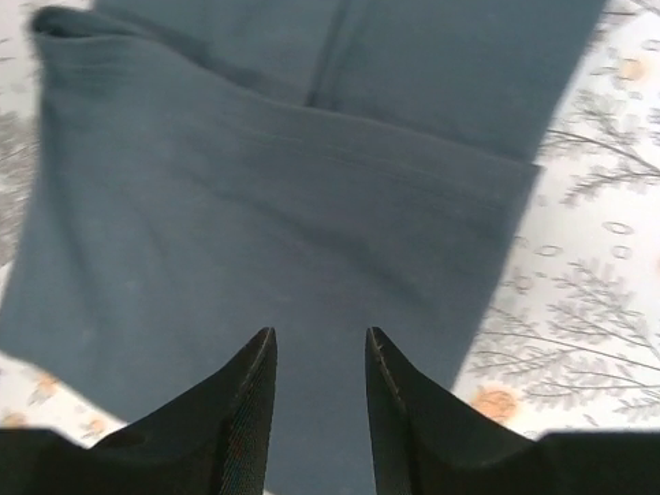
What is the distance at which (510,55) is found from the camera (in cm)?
24.8

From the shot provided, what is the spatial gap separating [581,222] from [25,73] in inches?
11.89

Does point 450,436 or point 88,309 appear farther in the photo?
point 88,309

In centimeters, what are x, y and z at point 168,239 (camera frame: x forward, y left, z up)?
(28.5, 8.6, 0.4)

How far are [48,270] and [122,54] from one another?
0.415 ft

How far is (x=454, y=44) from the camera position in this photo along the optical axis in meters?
0.252

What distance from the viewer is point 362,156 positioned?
0.262 meters

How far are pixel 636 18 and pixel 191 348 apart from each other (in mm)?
264

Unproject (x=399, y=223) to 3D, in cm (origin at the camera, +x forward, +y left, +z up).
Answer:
(26.0, -3.3, 1.1)

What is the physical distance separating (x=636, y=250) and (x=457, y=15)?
13.6cm

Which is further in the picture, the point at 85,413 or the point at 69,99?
the point at 85,413

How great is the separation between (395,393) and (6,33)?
0.313 meters

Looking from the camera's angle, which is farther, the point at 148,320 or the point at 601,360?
the point at 148,320

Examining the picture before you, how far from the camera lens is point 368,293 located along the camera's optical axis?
0.265 m

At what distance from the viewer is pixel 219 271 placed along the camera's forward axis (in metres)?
0.281

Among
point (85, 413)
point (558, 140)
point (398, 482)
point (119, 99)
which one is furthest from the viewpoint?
point (85, 413)

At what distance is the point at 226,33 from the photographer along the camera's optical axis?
27.1 cm

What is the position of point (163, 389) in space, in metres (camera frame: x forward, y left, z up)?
(0.293, 0.093, -0.079)

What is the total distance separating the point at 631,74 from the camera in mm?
240

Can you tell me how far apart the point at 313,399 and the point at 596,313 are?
145 millimetres

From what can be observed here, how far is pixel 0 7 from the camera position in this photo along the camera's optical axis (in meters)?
0.296

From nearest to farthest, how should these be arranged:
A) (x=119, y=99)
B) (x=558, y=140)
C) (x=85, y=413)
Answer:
1. (x=558, y=140)
2. (x=119, y=99)
3. (x=85, y=413)

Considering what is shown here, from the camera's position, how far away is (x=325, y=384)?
0.274m
